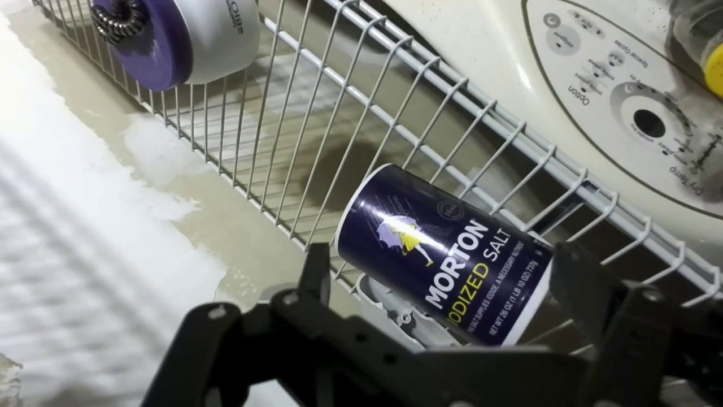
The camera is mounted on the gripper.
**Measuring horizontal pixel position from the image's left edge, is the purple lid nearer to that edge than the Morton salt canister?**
yes

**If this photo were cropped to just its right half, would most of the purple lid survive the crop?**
no

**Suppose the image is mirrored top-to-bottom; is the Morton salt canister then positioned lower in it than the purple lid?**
no

